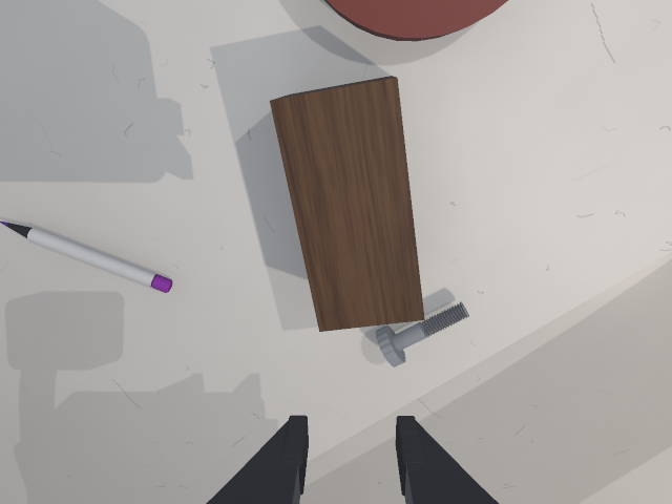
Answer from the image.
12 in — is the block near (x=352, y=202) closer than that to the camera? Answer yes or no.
Yes.
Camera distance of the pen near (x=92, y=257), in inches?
10.2 in.
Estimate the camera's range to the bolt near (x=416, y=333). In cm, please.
25.4 cm.
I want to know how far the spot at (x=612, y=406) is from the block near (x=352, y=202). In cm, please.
23.0 cm.
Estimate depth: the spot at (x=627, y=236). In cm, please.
24.1 cm.
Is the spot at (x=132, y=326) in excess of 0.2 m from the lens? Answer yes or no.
Yes.
